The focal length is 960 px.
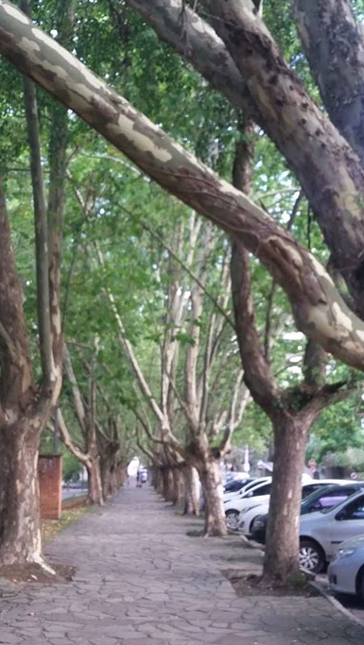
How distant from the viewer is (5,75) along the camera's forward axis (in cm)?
1259

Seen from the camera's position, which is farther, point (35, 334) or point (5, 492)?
point (35, 334)

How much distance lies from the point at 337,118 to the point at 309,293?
63.4 inches

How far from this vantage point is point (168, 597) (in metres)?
13.1

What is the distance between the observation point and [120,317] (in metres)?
21.4

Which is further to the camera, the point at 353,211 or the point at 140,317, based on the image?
the point at 140,317

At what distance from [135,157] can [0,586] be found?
28.7 feet

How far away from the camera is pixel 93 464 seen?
35.9 m

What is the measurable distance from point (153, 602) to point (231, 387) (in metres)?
16.0

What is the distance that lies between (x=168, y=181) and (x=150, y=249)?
14694 mm

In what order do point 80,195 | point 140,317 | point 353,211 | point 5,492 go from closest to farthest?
point 353,211
point 5,492
point 80,195
point 140,317

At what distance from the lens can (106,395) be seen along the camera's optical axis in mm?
35255

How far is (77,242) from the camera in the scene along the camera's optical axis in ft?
54.1

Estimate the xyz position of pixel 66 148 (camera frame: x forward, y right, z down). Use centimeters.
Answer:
(1397, -168, -253)

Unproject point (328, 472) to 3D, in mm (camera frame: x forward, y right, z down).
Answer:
(60156, 9209, 9447)

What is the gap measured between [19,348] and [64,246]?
5.04 meters

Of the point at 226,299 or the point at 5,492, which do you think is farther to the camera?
the point at 226,299

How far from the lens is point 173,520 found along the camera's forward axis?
30.2 m

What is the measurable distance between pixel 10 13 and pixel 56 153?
7.78 metres

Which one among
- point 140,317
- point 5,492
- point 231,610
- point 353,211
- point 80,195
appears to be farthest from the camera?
point 140,317

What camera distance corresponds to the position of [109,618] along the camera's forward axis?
37.0 feet

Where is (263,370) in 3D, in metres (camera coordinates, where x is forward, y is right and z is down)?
(13.99, 1.19, 0.70)

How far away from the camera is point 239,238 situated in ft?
19.1
